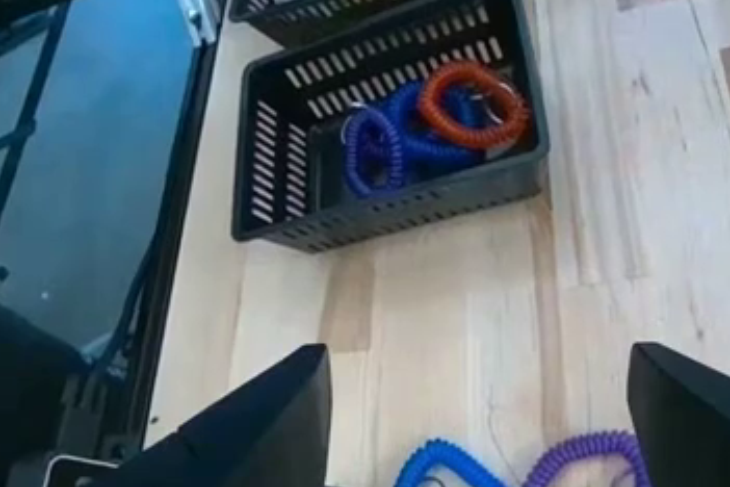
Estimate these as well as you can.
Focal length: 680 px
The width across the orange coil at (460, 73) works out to 56 mm.
